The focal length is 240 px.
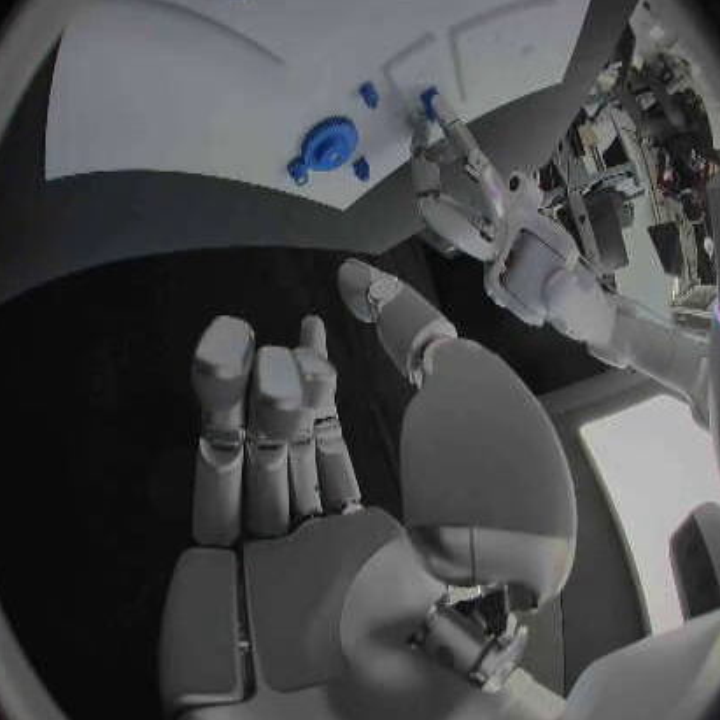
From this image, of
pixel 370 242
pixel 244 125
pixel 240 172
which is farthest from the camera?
pixel 370 242

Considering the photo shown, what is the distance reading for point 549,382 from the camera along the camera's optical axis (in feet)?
7.819

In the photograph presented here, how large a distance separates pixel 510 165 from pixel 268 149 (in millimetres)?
575

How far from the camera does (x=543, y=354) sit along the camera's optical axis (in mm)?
2332

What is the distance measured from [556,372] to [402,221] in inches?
114.00

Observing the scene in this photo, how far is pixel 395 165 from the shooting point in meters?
0.316

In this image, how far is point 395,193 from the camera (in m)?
0.426

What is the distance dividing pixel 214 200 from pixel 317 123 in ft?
0.419

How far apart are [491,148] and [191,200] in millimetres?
495

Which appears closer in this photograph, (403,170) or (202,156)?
(202,156)

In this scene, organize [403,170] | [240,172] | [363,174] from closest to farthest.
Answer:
[240,172]
[363,174]
[403,170]

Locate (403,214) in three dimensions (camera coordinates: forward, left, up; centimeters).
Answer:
(55.9, -11.1, 30.0)

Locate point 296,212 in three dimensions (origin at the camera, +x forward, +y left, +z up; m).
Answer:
(0.334, 0.098, 0.184)

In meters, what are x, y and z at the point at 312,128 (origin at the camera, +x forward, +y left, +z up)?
(0.187, 0.046, 0.181)

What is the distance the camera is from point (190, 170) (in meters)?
0.153

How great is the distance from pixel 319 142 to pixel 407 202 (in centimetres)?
34.6

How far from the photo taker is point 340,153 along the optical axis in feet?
0.704

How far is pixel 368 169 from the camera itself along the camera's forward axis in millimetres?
271

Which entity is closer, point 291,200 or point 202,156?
point 202,156

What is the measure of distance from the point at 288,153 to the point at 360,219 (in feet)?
0.945

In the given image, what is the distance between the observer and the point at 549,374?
2351 mm

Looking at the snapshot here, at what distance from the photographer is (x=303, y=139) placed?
0.643ft
